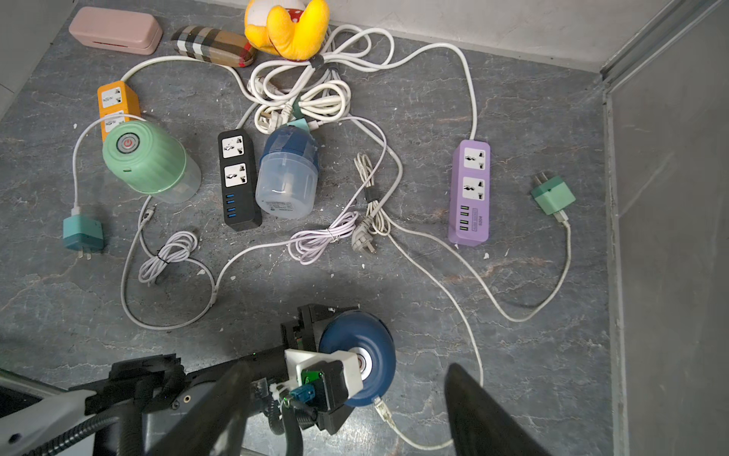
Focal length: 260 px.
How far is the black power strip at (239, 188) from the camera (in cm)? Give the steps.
Real size ≈ 16.1 cm
Edge pixels: (232, 130), (244, 229)
Size in the image = sqrt((244 - 232)^2 + (229 - 130)^2) = 100 px
Depth = focal length * real size / size in the image = 260 * 16.1 / 100 = 41.9 cm
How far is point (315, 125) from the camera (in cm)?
43.8
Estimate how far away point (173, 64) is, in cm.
50.5
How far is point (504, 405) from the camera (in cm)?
35.7
